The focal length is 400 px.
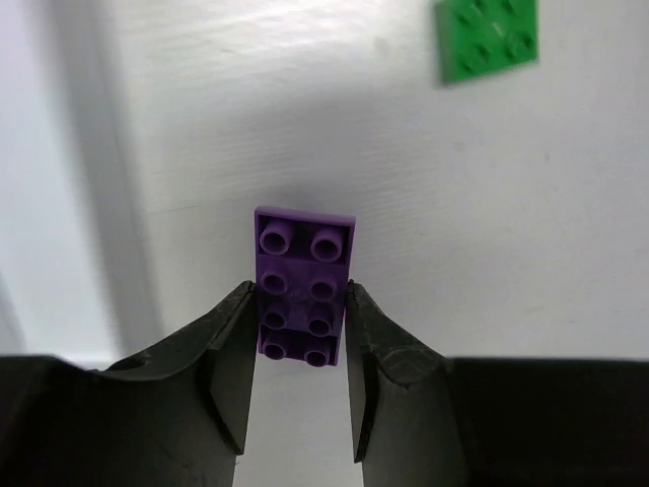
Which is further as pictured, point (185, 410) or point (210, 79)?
point (210, 79)

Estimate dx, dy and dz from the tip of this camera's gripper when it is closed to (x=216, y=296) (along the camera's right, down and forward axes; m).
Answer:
(-0.049, 0.010, 0.066)

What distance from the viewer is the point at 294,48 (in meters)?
0.168

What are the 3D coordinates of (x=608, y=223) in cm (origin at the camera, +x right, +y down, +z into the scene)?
(15.0, -1.2, 20.2)

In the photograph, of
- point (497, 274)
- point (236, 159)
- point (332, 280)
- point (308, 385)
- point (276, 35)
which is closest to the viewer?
point (332, 280)

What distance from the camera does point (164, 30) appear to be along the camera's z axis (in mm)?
164

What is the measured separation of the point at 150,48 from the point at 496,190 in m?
0.170

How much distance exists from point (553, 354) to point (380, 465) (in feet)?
0.678

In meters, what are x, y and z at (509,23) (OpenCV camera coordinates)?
(0.073, -0.084, 0.149)

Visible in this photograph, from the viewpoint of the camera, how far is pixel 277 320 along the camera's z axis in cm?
14.4

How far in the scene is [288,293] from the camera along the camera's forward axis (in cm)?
13.7

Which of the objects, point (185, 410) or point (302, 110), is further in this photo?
point (302, 110)

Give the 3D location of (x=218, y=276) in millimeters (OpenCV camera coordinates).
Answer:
(-52, 15, 211)

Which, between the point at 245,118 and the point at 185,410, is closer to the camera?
the point at 185,410

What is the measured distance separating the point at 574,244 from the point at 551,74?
87mm

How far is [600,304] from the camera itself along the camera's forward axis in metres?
0.222

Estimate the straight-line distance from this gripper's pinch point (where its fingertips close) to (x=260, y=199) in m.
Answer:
0.064

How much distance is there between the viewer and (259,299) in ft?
0.461

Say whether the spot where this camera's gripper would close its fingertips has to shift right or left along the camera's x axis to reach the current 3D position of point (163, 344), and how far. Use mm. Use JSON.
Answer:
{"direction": "left", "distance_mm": 28}

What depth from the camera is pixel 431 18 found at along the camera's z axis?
164 millimetres

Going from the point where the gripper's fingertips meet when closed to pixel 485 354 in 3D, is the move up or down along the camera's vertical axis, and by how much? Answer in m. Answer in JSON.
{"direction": "down", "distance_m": 0.047}

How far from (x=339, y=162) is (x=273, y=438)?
184mm

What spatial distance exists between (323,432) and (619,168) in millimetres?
223

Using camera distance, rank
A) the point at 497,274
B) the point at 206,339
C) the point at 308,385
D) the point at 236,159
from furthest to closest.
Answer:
1. the point at 308,385
2. the point at 497,274
3. the point at 236,159
4. the point at 206,339

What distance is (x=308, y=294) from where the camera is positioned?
0.449ft

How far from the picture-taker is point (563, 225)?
0.663 ft

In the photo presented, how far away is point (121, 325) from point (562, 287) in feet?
0.800
